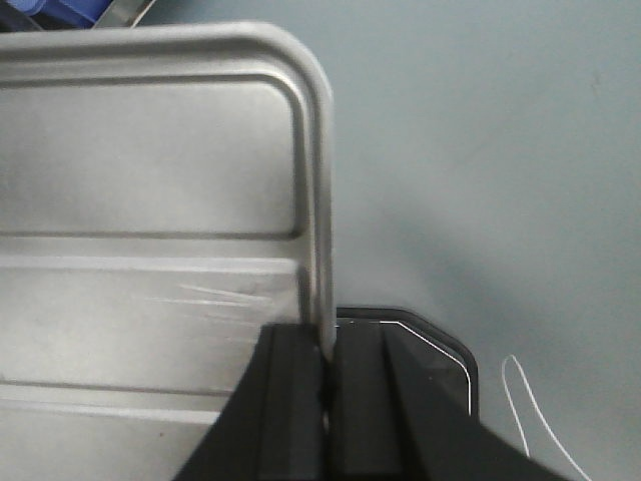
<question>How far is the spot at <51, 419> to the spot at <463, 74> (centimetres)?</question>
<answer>94.9cm.</answer>
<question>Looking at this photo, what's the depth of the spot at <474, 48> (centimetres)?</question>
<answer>94.9cm.</answer>
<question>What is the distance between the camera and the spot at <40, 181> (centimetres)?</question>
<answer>12.0cm.</answer>
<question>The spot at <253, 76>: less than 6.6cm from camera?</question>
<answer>Nope.</answer>
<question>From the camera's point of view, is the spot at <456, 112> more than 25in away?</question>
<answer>Yep.</answer>
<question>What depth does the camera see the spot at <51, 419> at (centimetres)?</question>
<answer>14.6cm.</answer>
